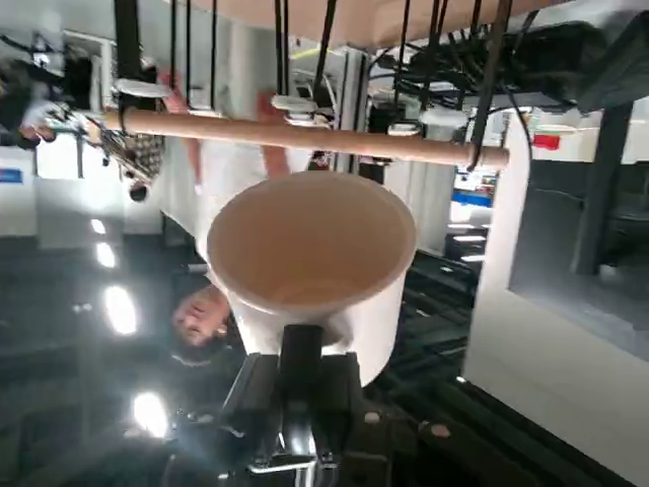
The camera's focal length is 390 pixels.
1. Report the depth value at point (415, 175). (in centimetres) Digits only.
605.4
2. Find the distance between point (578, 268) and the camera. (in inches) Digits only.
26.9
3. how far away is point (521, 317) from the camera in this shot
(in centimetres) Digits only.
436.2
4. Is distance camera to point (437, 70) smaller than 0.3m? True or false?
false
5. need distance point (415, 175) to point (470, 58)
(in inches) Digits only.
224.5
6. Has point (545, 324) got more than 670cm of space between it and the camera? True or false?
false
